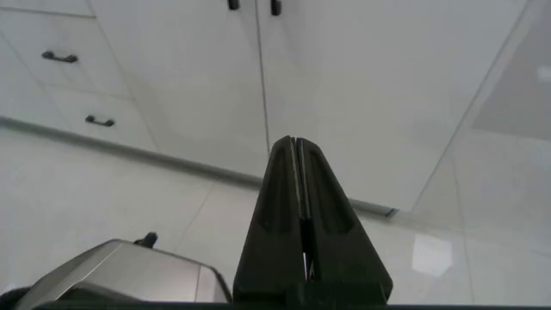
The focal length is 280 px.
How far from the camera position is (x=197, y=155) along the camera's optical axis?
34.63 inches

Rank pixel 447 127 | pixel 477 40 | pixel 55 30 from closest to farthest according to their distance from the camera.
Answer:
1. pixel 477 40
2. pixel 447 127
3. pixel 55 30

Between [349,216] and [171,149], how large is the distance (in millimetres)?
888

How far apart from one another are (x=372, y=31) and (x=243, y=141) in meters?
0.42

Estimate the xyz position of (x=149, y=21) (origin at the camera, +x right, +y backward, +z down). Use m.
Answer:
(-0.260, -0.590, -0.277)

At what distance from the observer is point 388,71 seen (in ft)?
1.67

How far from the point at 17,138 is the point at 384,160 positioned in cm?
144.5

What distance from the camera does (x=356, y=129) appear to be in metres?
0.62

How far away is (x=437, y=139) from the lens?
573 mm

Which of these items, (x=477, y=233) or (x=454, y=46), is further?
(x=477, y=233)

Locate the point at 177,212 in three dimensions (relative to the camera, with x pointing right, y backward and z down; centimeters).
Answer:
(-30.4, -89.8, 18.8)

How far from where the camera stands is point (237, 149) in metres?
0.79

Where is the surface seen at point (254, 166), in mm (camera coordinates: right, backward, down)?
(-55, -827, 39)

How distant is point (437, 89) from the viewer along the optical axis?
1.646 ft

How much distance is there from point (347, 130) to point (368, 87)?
11.6 cm

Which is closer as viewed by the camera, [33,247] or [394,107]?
[394,107]

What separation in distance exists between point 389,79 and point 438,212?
1.730 ft

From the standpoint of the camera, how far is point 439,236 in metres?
0.78

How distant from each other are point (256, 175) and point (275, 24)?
0.46 m

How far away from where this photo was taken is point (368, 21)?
0.46 meters

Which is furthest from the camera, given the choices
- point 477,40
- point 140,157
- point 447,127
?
point 140,157

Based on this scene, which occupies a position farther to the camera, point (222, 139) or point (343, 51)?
point (222, 139)

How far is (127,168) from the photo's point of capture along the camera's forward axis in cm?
103.4
